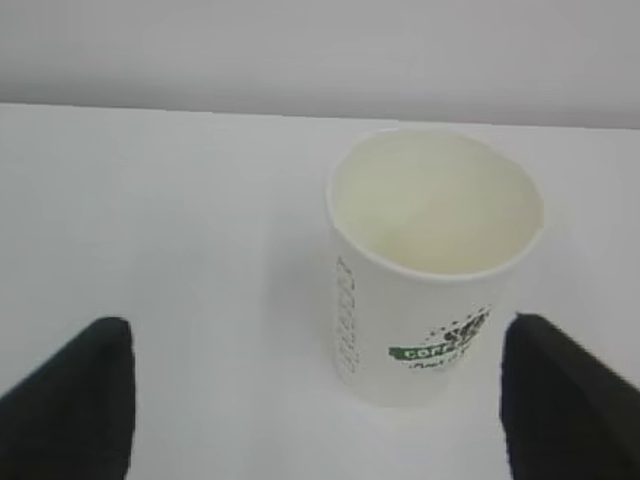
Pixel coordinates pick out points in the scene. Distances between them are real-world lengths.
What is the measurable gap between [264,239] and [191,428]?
0.458ft

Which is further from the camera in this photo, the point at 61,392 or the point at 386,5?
the point at 386,5

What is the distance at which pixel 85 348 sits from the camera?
0.102 meters

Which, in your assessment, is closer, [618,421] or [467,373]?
[618,421]

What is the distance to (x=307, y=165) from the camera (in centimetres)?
52.0

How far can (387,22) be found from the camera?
0.514m

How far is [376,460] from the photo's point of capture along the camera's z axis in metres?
0.354

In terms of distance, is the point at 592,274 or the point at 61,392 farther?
the point at 592,274

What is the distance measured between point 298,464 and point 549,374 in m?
0.267

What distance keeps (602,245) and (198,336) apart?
269 millimetres

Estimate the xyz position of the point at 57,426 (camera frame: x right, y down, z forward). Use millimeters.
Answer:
(-31, 22, 88)

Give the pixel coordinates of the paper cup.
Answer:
(431,269)

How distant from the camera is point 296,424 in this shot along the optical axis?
0.367m

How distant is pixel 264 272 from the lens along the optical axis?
0.441 metres

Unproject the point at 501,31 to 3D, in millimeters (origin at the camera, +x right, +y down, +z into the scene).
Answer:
(133, -154, 519)

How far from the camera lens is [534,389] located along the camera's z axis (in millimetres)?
105

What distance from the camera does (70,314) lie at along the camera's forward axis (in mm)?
404

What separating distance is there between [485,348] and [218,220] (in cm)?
18.6
